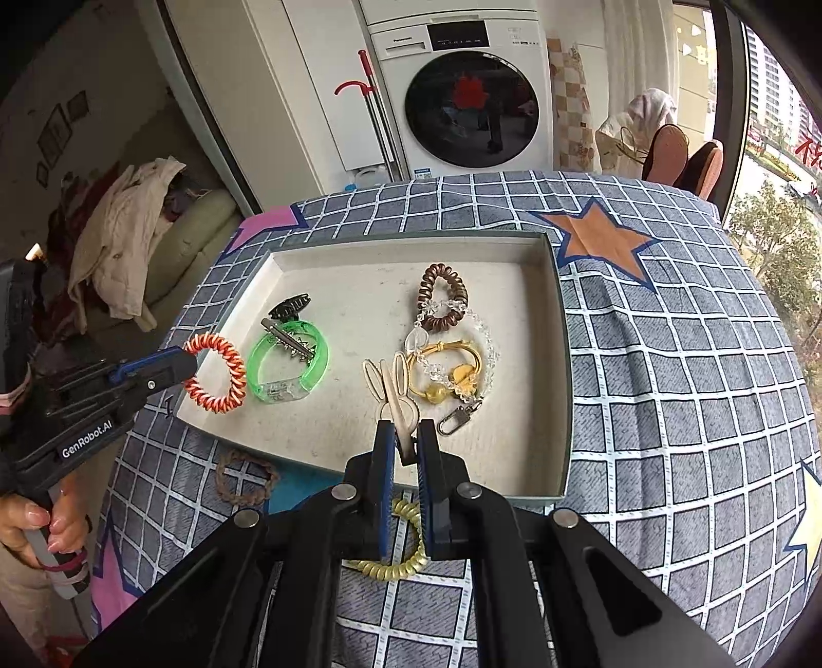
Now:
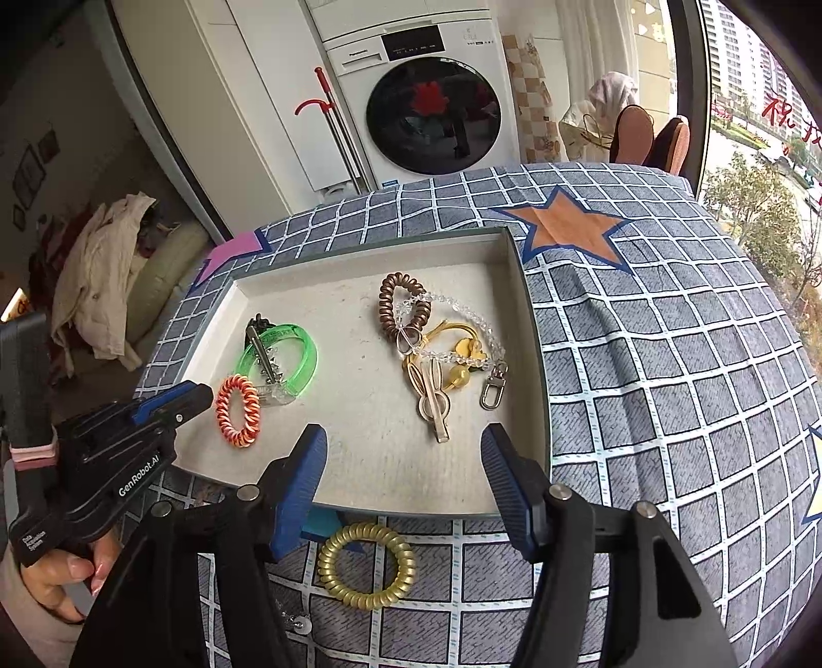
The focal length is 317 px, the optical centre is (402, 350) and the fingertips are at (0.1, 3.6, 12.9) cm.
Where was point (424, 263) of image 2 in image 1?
[463, 257]
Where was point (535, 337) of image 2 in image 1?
[564, 339]
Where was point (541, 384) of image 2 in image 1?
[567, 385]
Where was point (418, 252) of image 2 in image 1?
[459, 246]
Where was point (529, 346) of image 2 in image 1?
[557, 348]
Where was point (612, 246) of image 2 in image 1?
[639, 263]
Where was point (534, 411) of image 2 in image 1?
[556, 408]
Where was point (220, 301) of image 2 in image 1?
[256, 271]
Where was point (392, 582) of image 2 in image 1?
[411, 555]
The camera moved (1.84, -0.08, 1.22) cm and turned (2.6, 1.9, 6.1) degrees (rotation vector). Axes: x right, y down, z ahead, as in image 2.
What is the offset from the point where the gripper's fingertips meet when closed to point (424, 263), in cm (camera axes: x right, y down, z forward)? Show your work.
Same point in image 1: (463, 257)
Lens distortion: too large to triangulate
Depth ≈ 27.1 cm
Right of the camera ≈ 1.9 cm
Down from the camera ≈ -7.7 cm
From the fingertips = (right, down, depth) - fingertips = (1.9, -7.7, 27.1) - (0.1, 3.6, 12.9) = (1.8, -11.3, 14.2) cm
Between the fingers? no
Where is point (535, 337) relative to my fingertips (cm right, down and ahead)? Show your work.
Same point in image 1: (564, 339)
Lens distortion: too large to triangulate
Depth ≈ 17.0 cm
Right of the camera ≈ 7.6 cm
Down from the camera ≈ -0.8 cm
From the fingertips = (right, down, depth) - fingertips = (7.6, -0.8, 17.0) - (0.1, 3.6, 12.9) = (7.5, -4.4, 4.1) cm
Between the fingers? no
